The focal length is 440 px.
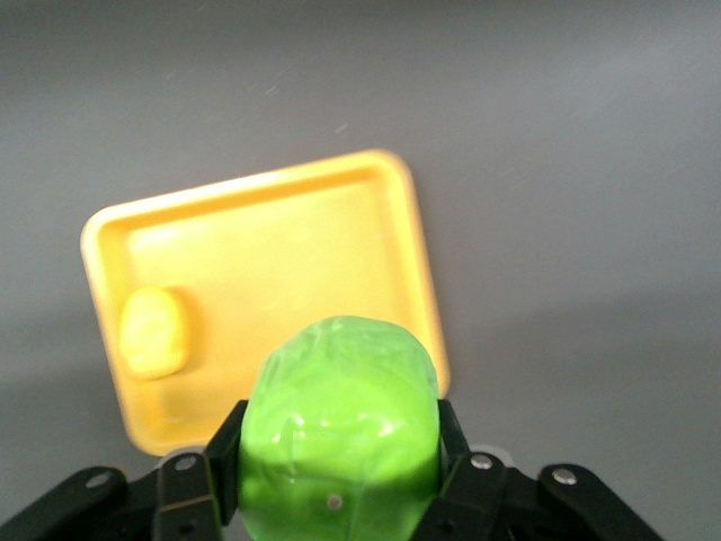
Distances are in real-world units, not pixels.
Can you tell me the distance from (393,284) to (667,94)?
1.083 ft

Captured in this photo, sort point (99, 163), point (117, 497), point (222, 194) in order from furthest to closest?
point (99, 163) → point (222, 194) → point (117, 497)

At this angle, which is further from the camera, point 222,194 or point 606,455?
point 606,455

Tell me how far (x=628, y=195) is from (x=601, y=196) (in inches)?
1.07

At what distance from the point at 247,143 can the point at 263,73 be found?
0.072 m

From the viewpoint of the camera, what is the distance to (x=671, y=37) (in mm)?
422

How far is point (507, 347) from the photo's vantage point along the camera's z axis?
1.492 feet

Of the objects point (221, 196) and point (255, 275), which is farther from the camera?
point (255, 275)

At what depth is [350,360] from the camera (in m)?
0.140

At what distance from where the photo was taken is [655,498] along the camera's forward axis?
1.520 ft

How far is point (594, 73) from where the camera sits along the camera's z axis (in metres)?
0.428

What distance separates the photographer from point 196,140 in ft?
1.474

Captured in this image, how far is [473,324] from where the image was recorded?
45.4cm

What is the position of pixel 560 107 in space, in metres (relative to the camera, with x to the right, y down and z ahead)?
(0.197, -0.164, 0.432)

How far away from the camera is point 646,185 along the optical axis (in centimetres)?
43.5

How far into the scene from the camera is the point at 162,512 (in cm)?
9.1

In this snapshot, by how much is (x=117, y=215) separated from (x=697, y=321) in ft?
1.961

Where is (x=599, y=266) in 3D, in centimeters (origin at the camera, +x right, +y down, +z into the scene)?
(24.2, -0.6, 44.4)

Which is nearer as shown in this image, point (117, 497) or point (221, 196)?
point (117, 497)

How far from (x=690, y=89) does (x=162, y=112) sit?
53.0 cm

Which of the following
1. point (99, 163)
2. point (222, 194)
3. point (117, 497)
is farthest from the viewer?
point (99, 163)

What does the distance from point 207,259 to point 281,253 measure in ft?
0.257

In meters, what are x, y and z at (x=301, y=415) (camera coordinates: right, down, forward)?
(-0.018, 0.040, 0.123)
